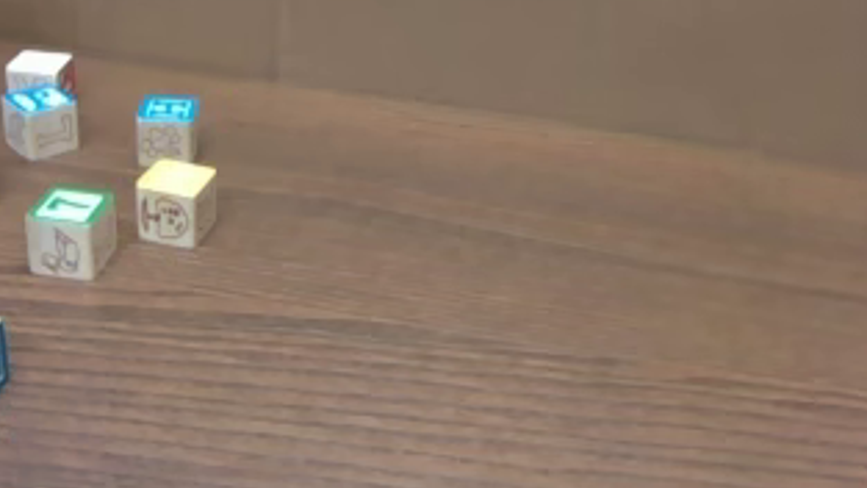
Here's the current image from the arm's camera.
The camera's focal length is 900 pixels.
The white cube @ <37, 106> width? 0.036 meters
